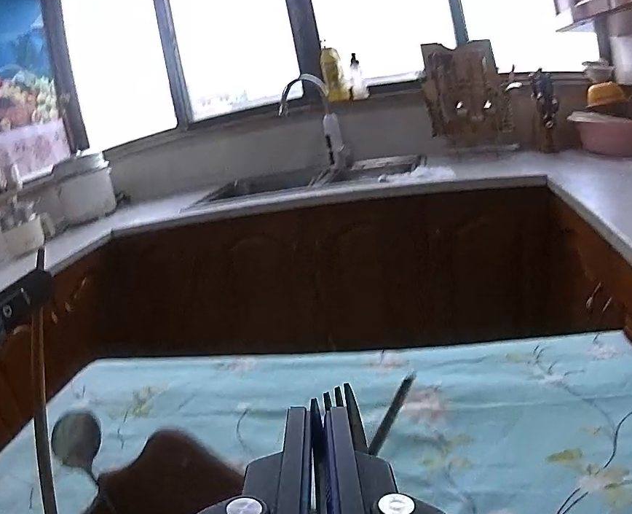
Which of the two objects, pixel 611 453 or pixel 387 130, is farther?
pixel 387 130

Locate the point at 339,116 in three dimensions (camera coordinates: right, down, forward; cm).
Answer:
(9.7, -57.6, 177.2)

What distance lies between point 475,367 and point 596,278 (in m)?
0.51

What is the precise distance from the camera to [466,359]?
488mm

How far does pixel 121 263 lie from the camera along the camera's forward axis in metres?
1.53

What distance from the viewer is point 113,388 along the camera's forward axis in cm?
56.0

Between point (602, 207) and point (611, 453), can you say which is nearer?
point (611, 453)

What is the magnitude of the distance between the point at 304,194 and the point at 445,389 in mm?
959

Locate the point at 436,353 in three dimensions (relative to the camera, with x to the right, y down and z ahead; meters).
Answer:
(0.144, 0.113, 0.514)

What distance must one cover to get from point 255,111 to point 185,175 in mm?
456

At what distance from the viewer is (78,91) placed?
2133 millimetres

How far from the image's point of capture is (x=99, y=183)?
1828 millimetres

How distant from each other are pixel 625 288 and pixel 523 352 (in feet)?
1.10

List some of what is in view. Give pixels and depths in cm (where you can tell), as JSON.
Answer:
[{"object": "metal spoon", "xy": [75, 441], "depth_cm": 20.5}, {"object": "dark utensil", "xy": [395, 404]}, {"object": "dark wooden board", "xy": [164, 480], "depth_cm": 18.8}, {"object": "metal fork", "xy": [343, 397]}, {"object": "floral turquoise cloth", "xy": [556, 458], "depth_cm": 32.1}]

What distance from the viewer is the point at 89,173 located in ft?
5.85

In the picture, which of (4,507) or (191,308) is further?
(191,308)

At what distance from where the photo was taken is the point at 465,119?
1446 mm

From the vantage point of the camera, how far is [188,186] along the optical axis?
2058mm
